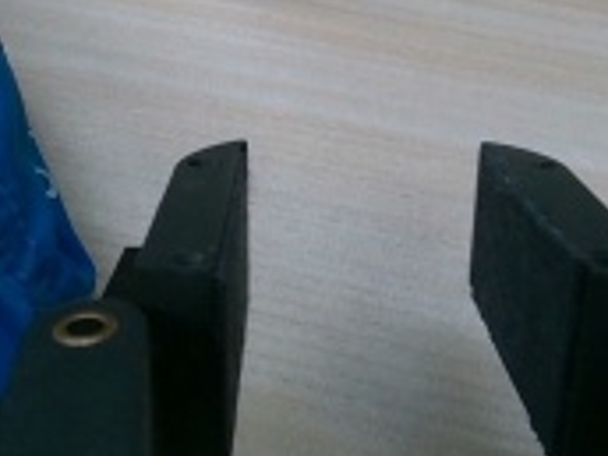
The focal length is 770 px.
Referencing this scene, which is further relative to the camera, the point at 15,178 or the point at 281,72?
the point at 281,72

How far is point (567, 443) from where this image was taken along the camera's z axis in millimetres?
77

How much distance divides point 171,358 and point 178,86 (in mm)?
85

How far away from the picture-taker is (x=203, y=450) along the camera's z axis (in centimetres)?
7.8

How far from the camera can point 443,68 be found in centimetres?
14.6

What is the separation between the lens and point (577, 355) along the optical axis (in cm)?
7.4

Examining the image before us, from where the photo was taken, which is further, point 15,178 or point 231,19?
point 231,19

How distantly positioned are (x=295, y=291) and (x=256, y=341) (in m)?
0.010

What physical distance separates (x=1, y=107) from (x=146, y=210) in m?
0.036

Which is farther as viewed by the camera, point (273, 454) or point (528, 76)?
point (528, 76)

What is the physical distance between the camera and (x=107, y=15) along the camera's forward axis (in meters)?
0.159

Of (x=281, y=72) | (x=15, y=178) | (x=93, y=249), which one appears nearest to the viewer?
(x=15, y=178)

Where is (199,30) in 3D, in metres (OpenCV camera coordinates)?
(-0.021, -0.041, 0.155)

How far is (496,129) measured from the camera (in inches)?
5.46

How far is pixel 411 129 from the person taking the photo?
14.0 centimetres

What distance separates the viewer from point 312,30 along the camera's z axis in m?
0.153

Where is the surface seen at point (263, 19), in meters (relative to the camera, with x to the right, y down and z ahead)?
(-0.008, -0.043, 0.155)

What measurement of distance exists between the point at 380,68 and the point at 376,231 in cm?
3.5

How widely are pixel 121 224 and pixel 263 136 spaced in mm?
30

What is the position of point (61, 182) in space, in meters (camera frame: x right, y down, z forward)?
(-0.044, -0.009, 0.140)

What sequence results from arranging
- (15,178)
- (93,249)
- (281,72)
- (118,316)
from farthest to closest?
(281,72) → (93,249) → (15,178) → (118,316)

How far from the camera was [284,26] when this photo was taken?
0.154 m
